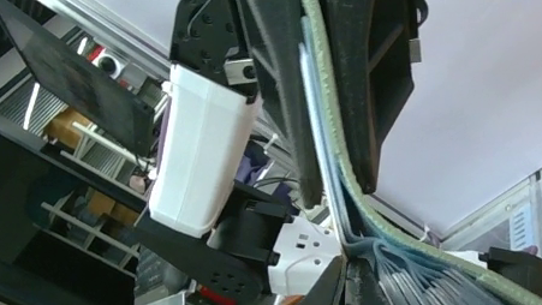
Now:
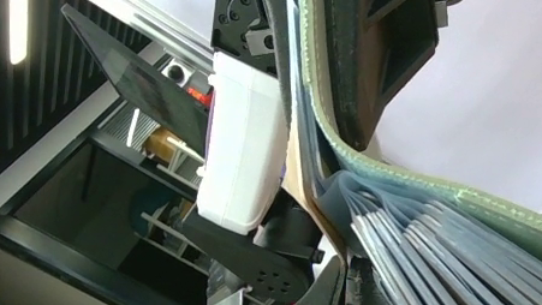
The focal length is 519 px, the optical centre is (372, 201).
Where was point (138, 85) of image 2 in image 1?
[66, 76]
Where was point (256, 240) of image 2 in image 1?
[210, 242]
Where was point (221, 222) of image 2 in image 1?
[175, 226]
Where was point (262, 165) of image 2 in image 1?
[218, 171]
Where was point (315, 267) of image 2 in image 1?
[271, 269]
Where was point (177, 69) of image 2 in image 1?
[108, 60]
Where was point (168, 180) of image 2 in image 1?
[74, 168]
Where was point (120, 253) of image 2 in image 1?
[17, 247]
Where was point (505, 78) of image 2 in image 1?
[443, 86]
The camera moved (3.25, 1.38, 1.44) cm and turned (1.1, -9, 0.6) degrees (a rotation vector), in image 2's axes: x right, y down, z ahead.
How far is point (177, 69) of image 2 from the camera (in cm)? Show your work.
Match in image 1: (108, 60)
Lens distortion: small
Without the rotation = (108, 60) rotated by (-1.1, 9, -0.6) degrees = (203, 81)
Parallax in x = 203 - 177 = 26 px
Pixels from centre = 203 - 372 = -169 px
Depth = (focal length × move right - pixels from centre × move ahead) / parallax = (519 × 3.25 - (-169) × 1.44) / 26 = (1686.75 - (-243.36)) / 26 = 1930.11 / 26 = 74.2 cm
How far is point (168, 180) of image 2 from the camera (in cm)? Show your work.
Match in image 1: (74, 168)
Lens distortion: small
Without the rotation = (74, 168) rotated by (-1.1, 9, -0.6) degrees = (174, 183)
Parallax in x = 174 - 168 = 6 px, too small to triangulate
Depth ≈ 457.7 cm
